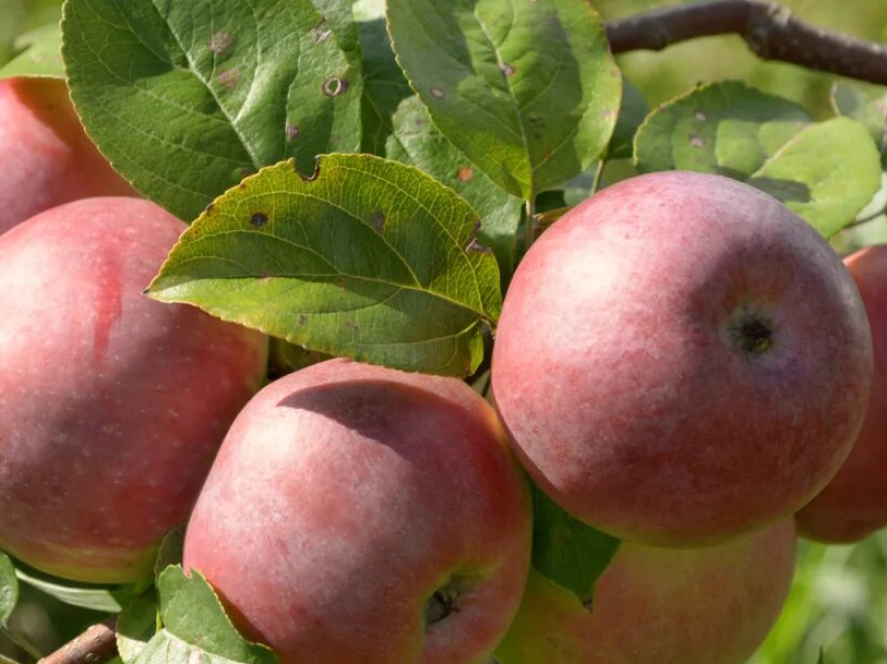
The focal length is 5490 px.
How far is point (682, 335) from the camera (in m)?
1.009
